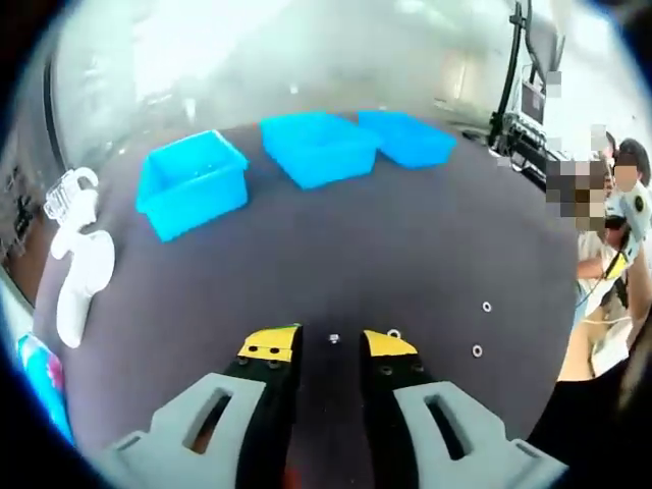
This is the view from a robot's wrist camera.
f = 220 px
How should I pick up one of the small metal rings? Lower the open fingers around its outer edge and close them gently so it doesn't slip or roll away.
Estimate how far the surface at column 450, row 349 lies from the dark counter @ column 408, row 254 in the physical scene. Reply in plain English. Around 97 millimeters.
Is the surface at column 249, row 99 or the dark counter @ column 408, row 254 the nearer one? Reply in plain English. Closer: the dark counter @ column 408, row 254
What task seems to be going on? Probably sorting small metal parts into bins.
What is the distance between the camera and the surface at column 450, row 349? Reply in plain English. Around 128 millimeters.
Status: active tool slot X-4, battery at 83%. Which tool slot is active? The active tool slot is X-4.
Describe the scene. A two-fingered gripper with yellow tips hovers over a dark tabletop scattered with a few small metal parts. Three blue bins stand along the far side, and a white robot arm is at the left. People and some equipment are visible at the right.
